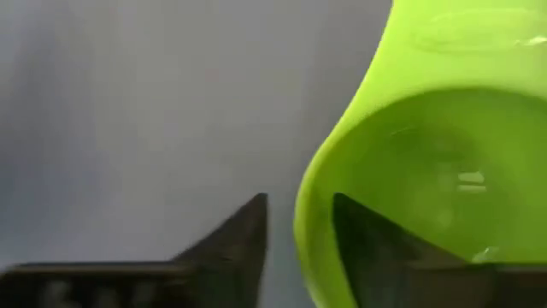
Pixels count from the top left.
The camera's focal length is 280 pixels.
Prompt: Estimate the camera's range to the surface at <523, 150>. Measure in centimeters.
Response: About 10.0 centimeters.

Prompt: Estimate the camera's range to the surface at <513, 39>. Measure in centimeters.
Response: About 10.5 centimeters.

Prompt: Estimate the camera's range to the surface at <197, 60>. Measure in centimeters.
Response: About 12.5 centimeters.

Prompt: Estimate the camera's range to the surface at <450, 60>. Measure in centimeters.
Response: About 10.6 centimeters.

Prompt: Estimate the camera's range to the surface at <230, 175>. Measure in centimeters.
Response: About 11.8 centimeters.

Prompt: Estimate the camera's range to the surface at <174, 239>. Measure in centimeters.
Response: About 11.2 centimeters.

